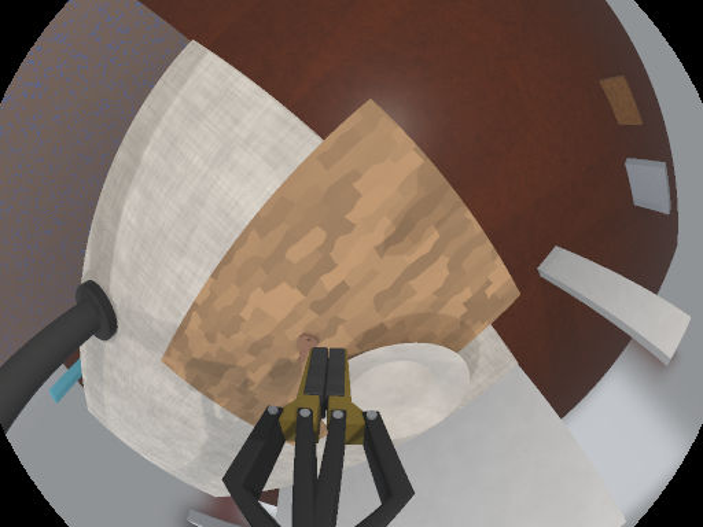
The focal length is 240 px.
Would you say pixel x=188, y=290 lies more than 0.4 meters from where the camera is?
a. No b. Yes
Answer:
a
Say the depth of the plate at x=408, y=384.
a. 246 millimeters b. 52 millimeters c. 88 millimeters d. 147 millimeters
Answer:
a
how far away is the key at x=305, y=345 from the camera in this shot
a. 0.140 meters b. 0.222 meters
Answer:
b
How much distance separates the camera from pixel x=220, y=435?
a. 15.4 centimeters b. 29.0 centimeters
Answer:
b
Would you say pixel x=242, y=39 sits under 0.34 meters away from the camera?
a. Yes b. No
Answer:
b
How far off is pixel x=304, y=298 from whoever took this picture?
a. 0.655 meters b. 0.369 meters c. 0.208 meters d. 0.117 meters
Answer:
c
